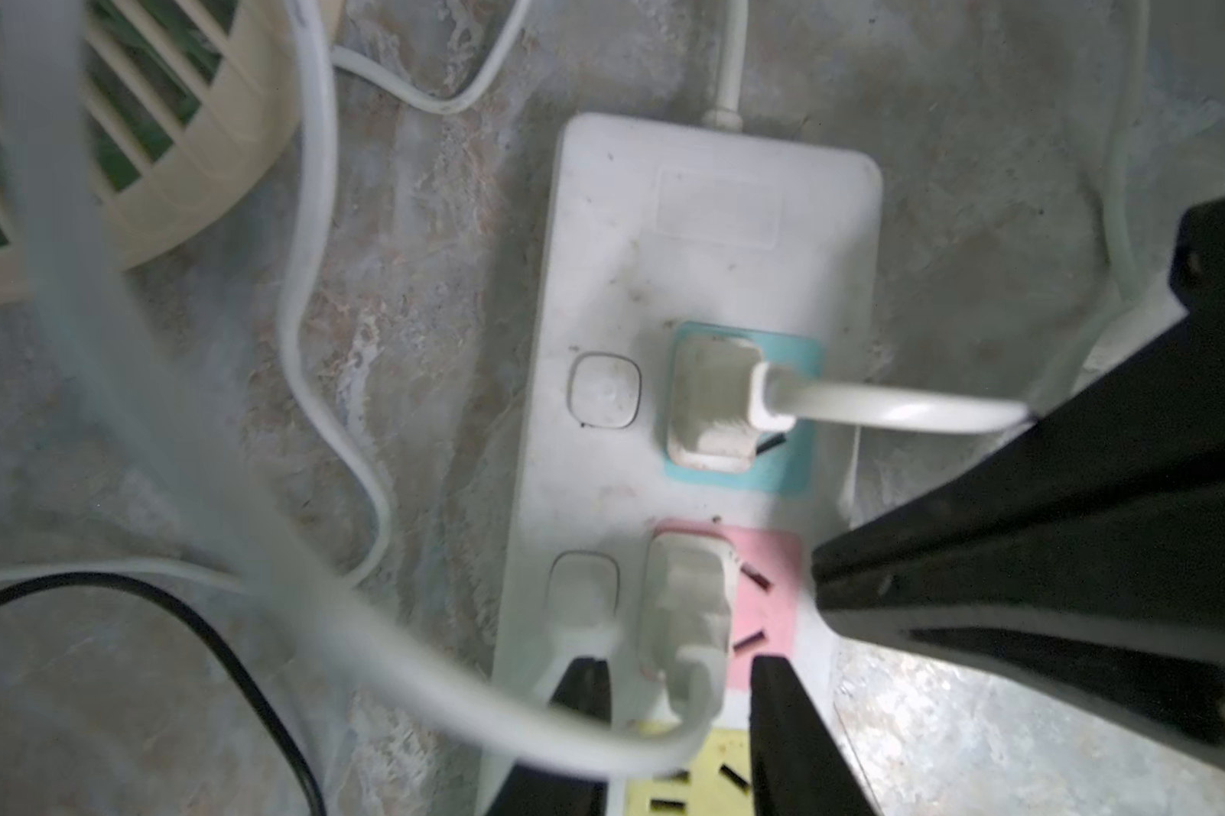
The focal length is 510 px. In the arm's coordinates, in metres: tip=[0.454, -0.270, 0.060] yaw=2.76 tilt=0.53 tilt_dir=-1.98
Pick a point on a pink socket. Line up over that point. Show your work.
Pink socket: pixel (771, 607)
Going straight down, the gripper lands at: (681, 678)
Gap right in the picture ≈ 0.020 m
Gap up in the picture ≈ 0.006 m
Picture right, in the arm's axes = (cos(yaw), sin(yaw)) = (cos(2.76), sin(2.76)) = (-0.928, 0.372)
Picture up, in the arm's axes = (-sin(yaw), cos(yaw)) = (-0.372, -0.928)
Move = gap right × picture right + gap up × picture up = 0.020 × (-0.928, 0.372) + 0.006 × (-0.372, -0.928) = (-0.021, 0.002) m
Target = tip + move = (0.454, -0.270) + (-0.021, 0.002) = (0.433, -0.268) m
Distance to move = √((-0.021)² + 0.002²) = 0.021 m
Lined up to begin with (within 0.02 m)? 0.021 ≥ 0.02, so no
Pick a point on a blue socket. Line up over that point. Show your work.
Blue socket: pixel (799, 460)
Going straight down, the gripper lands at: (681, 678)
Gap right in the picture ≈ 0.027 m
Gap up in the picture ≈ 0.037 m
Picture right, in the arm's axes = (cos(yaw), sin(yaw)) = (cos(2.76), sin(2.76)) = (-0.928, 0.372)
Picture up, in the arm's axes = (-sin(yaw), cos(yaw)) = (-0.372, -0.928)
Move = gap right × picture right + gap up × picture up = 0.027 × (-0.928, 0.372) + 0.037 × (-0.372, -0.928) = (-0.039, -0.024) m
Target = tip + move = (0.454, -0.270) + (-0.039, -0.024) = (0.415, -0.294) m
Distance to move = √((-0.039)² + (-0.024)²) = 0.046 m
Lined up to begin with (within 0.02 m)? 0.046 ≥ 0.02, so no
